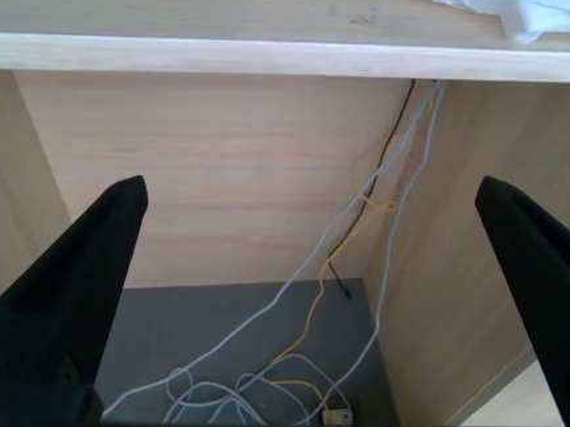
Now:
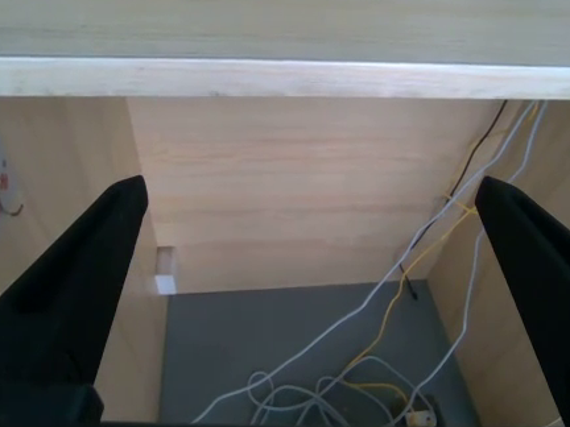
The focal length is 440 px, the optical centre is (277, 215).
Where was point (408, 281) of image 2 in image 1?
[337, 279]
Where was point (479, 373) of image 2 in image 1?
[399, 372]
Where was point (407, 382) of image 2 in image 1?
[327, 380]
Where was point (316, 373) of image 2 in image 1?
[236, 368]
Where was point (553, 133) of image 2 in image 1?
[447, 129]
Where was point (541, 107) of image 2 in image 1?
[436, 101]
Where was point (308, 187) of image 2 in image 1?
[220, 182]
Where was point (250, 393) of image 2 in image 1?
[167, 388]
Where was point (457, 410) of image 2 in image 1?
[376, 409]
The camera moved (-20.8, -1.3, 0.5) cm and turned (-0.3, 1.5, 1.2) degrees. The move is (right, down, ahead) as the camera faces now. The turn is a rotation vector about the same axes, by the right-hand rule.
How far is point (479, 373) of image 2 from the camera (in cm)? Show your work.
Match in image 1: (399, 372)
Lens distortion: small
Corrected for the turn = (399, 372) rotated by (0.3, -1.5, -1.2) degrees = (390, 366)
Disparity in x = 390 - 479 = -89 px
Pixels from centre = 390 - 277 = 113 px
Depth = (focal length * move right - pixels from centre * move ahead) / disparity = (440 * (-20.8) - 113 * 0.5) / (-89) = (-9152 - 56.5) / (-89) = -9208.5 / (-89) = 103.5 cm
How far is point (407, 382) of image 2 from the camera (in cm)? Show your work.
Match in image 1: (327, 380)
Lens distortion: small
Corrected for the turn = (327, 380) rotated by (0.3, -1.5, -1.2) degrees = (319, 376)
Disparity in x = 319 - 407 = -88 px
Pixels from centre = 319 - 277 = 42 px
Depth = (focal length * move right - pixels from centre * move ahead) / disparity = (440 * (-20.8) - 42 * 0.5) / (-88) = (-9152 - 21) / (-88) = -9173 / (-88) = 104.2 cm
